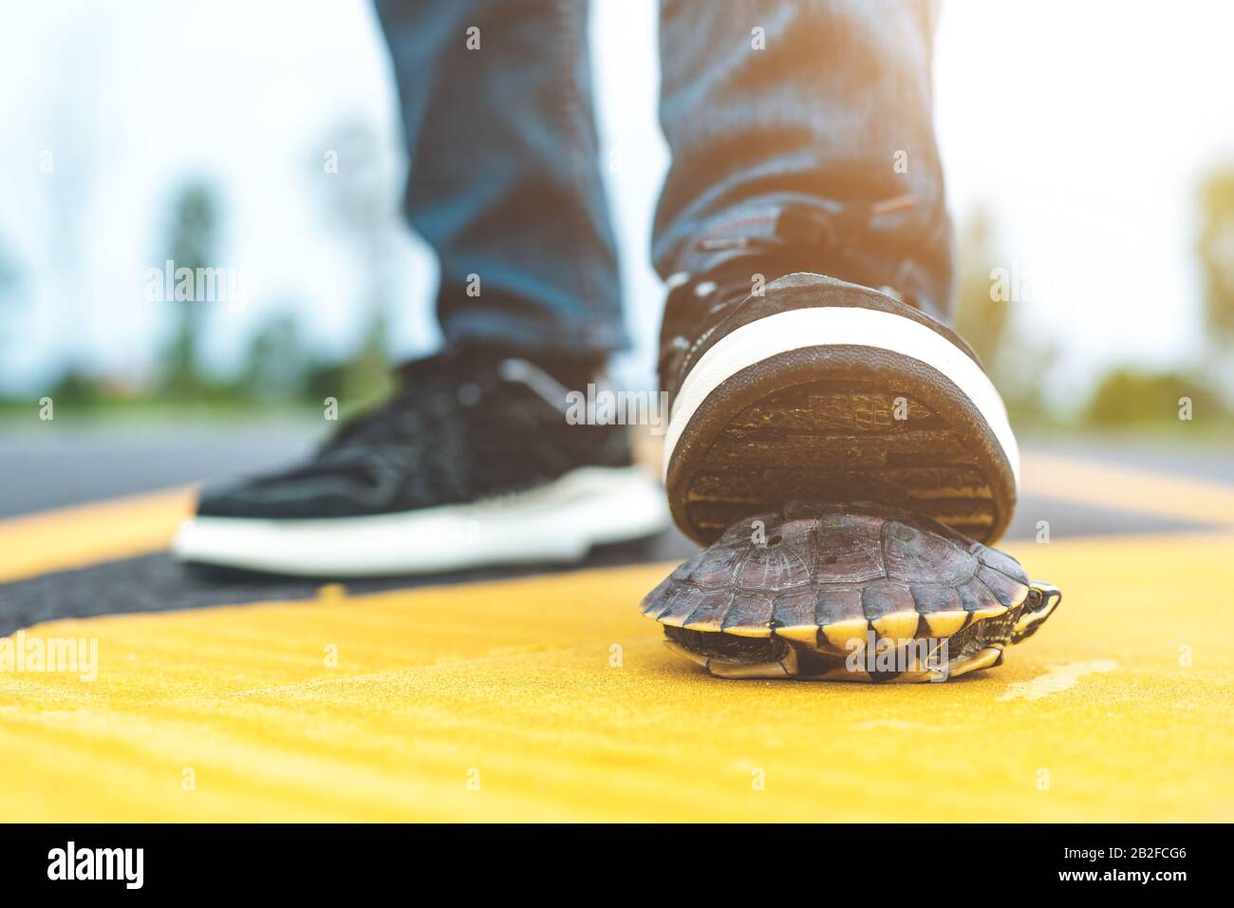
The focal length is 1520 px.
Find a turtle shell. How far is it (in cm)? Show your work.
Position in the image: (838, 584)
Edges: (645, 599), (1027, 577)
Apparent size = √((1027 - 645)² + (599 - 577)²) = 383 px
Real size ≈ 13.2 cm
Depth = focal length · real size / apparent size = 1520 · 13.2 / 383 = 52.4 cm
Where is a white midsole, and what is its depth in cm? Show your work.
Position in the image: (443, 530)
Edges: (180, 556), (665, 508)
Apparent size = √((665 - 180)² + (556 - 508)²) = 487 px
Real size ≈ 26.8 cm
Depth = focal length · real size / apparent size = 1520 · 26.8 / 487 = 83.6 cm
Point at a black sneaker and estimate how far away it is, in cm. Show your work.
Position in the image: (437, 484)
Edges: (181, 529), (629, 451)
Apparent size = √((629 - 181)² + (529 - 451)²) = 455 px
Real size ≈ 24.7 cm
Depth = focal length · real size / apparent size = 1520 · 24.7 / 455 = 82.5 cm
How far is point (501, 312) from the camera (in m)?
0.810
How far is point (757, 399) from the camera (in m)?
0.528
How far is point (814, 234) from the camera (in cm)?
57.3
